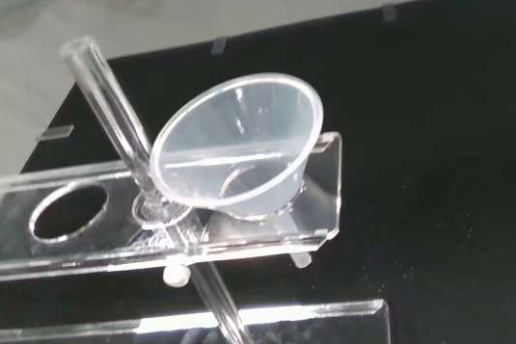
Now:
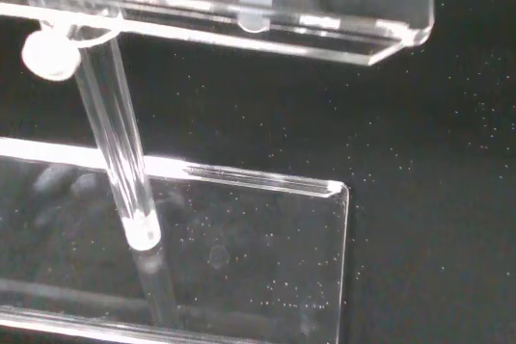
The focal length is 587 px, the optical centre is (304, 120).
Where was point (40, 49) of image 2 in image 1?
[171, 273]
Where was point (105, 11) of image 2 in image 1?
[194, 253]
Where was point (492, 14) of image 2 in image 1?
[478, 141]
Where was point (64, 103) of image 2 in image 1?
[189, 285]
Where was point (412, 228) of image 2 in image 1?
[437, 322]
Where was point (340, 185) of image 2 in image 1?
[382, 302]
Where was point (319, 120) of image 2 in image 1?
[360, 256]
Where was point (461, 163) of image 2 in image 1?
[467, 264]
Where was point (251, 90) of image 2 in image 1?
hidden
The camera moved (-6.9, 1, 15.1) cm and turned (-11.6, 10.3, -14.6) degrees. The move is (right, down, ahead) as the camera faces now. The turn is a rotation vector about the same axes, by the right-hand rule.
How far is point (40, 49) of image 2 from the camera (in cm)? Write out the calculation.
In image 1: (171, 273)
Lens distortion: small
With the camera's turn undone = (171, 273) rotated by (11.6, -10.3, 14.6) degrees = (39, 104)
Disparity in y = 104 - 49 = 55 px
Pixels from centre = 104 - 120 = -16 px
Depth = (focal length × move down - pixels from centre × move ahead) / disparity = (587 × 1 - (-16) × 15.1) / 55 = (587 - (-241.6)) / 55 = 828.6 / 55 = 15.1 cm
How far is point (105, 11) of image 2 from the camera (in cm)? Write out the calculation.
In image 1: (194, 253)
Lens distortion: small
With the camera's turn undone = (194, 253) rotated by (11.6, -10.3, 14.6) degrees = (68, 90)
Disparity in y = 90 - 11 = 79 px
Pixels from centre = 90 - 120 = -30 px
Depth = (focal length × move down - pixels from centre × move ahead) / disparity = (587 × 1 - (-30) × 15.1) / 79 = (587 - (-453)) / 79 = 1040 / 79 = 13.2 cm
